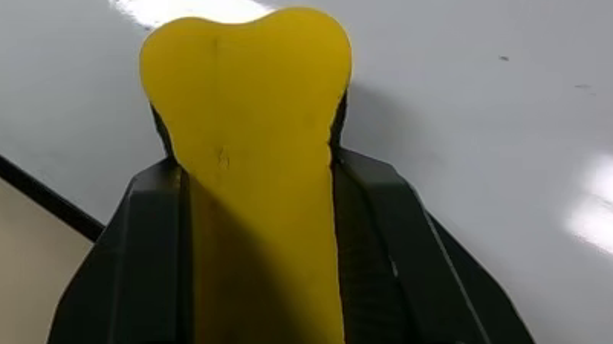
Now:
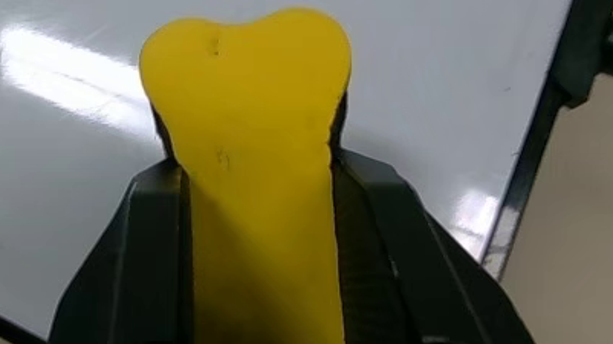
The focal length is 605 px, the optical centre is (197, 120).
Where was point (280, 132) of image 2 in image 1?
moved
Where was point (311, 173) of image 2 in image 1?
moved
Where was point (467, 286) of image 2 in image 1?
on the gripper
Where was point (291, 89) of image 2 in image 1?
moved
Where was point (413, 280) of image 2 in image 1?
on the gripper
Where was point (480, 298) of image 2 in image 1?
on the gripper
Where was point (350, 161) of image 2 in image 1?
on the gripper
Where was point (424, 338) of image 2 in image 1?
on the gripper
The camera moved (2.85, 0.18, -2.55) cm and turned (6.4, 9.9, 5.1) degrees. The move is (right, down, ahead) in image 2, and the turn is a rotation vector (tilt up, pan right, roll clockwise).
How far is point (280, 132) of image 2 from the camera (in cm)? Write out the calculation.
Match in image 1: it moved, so can't triangulate
Depth ≈ 9.7 cm
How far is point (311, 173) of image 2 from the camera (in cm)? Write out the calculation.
Match in image 1: it moved, so can't triangulate
Depth ≈ 9.5 cm
